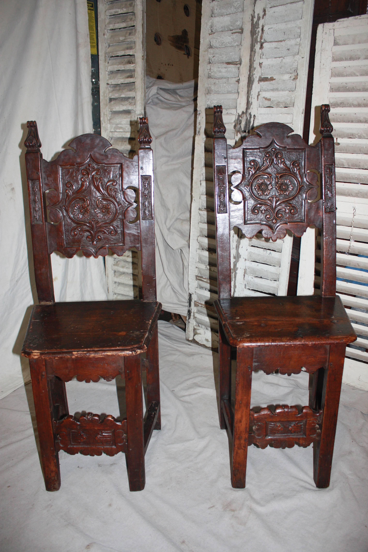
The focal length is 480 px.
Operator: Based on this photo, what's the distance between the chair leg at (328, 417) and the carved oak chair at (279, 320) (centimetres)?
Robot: 29.3 cm
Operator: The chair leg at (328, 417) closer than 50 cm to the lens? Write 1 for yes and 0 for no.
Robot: 0
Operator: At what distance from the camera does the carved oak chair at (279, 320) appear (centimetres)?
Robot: 132.8 cm
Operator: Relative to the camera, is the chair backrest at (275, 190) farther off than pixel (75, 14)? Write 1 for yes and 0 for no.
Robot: 0
